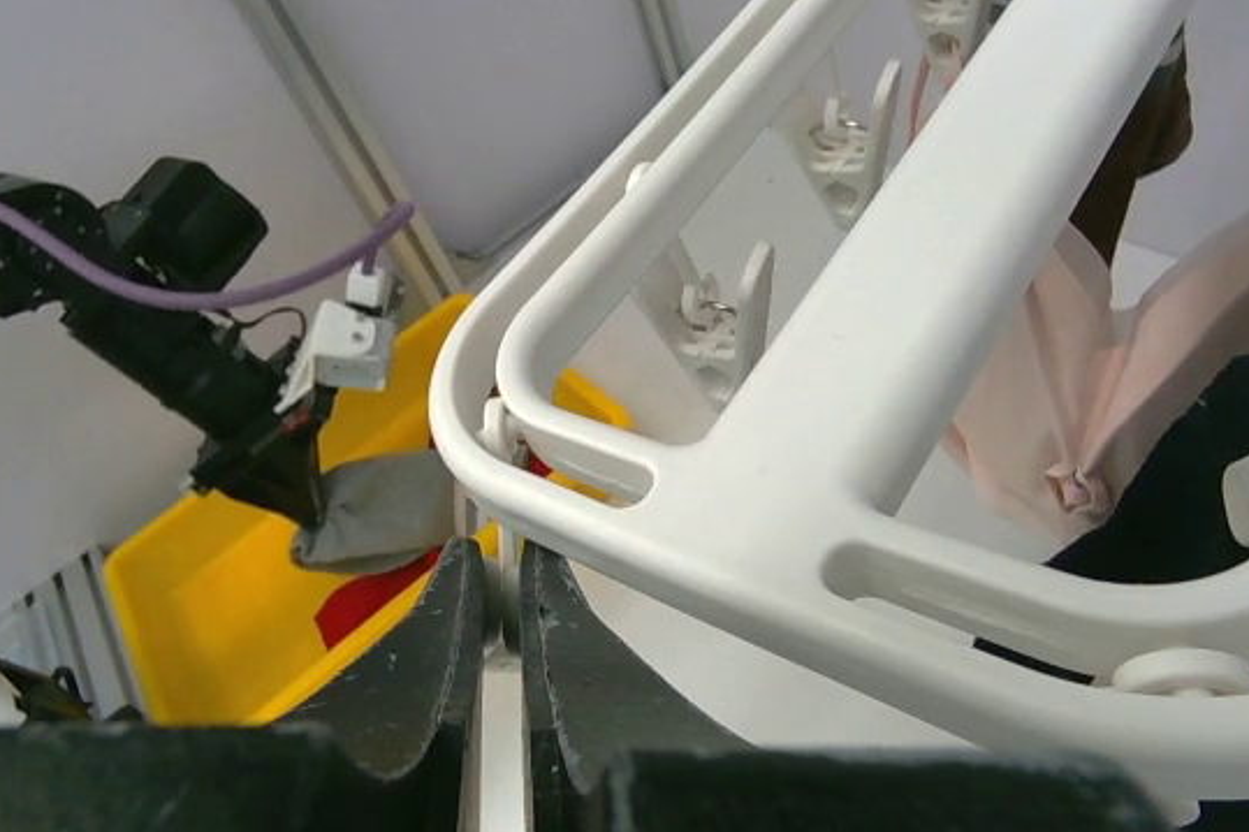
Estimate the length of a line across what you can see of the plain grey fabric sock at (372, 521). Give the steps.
Physical size ≈ 7.9 cm
Opposite edges: (365, 460), (379, 570)
Apparent size = √((379 − 365)² + (570 − 460)²) = 111 px
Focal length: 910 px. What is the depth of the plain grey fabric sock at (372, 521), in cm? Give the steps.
Distance = focal length × physical size ÷ apparent size = 910 × 7.9 ÷ 111 = 64.8 cm
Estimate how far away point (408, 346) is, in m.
0.773
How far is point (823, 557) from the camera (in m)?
0.110
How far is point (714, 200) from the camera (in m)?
0.832
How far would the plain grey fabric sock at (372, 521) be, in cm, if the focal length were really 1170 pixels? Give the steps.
Distance = focal length × physical size ÷ apparent size = 1170 × 7.9 ÷ 111 = 83.3 cm
